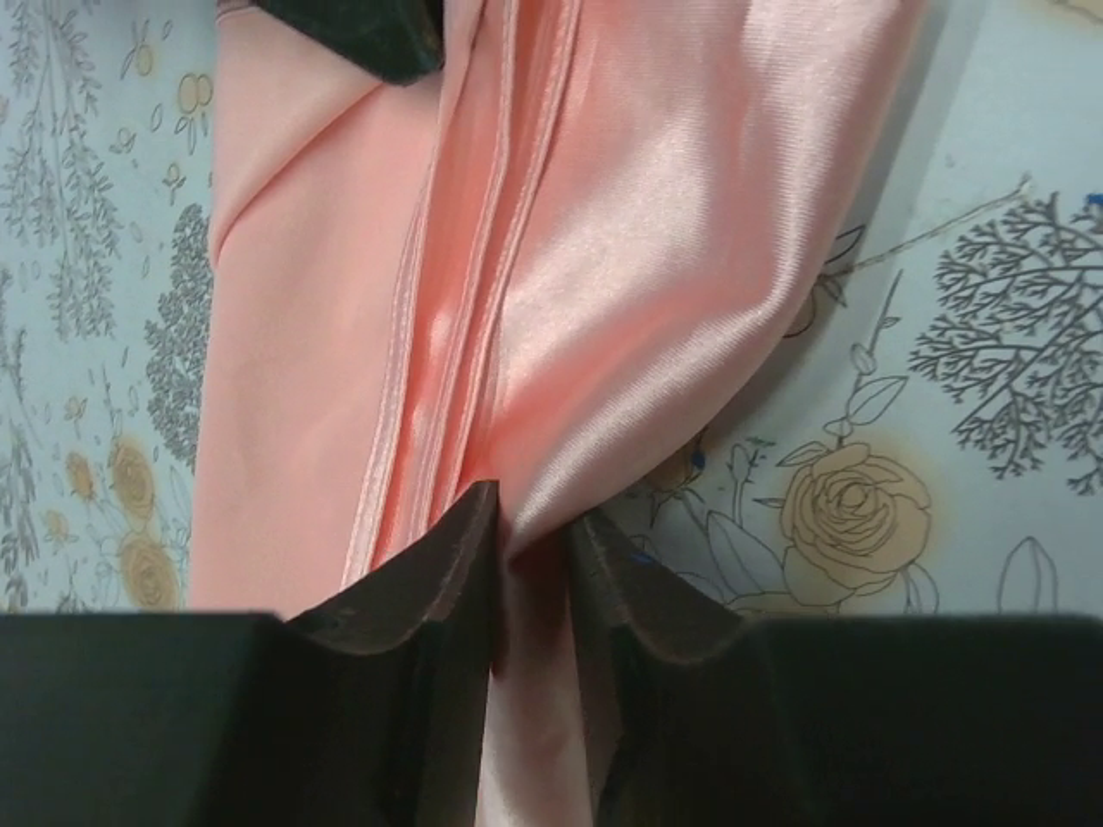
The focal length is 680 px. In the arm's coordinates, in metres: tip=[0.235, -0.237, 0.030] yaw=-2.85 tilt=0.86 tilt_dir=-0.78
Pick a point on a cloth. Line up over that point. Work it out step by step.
Cloth: pixel (510, 267)
Spot straight below the gripper: (531, 501)
Gap right in the picture ≈ -0.007 m
Gap up in the picture ≈ 0.051 m
Picture right, in the arm's axes = (cos(yaw), sin(yaw)) = (cos(-2.85), sin(-2.85)) = (-0.958, -0.287)
Picture up, in the arm's axes = (-sin(yaw), cos(yaw)) = (0.287, -0.958)
Move = gap right × picture right + gap up × picture up = -0.007 × (-0.958, -0.287) + 0.051 × (0.287, -0.958) = (0.021, -0.047) m
New position = tip + move = (0.235, -0.237) + (0.021, -0.047) = (0.256, -0.284) m
Distance to move = √(0.021² + (-0.047)²) = 0.051 m
Lined up before moving (within 0.02 m)? 0.051 ≥ 0.02, so no
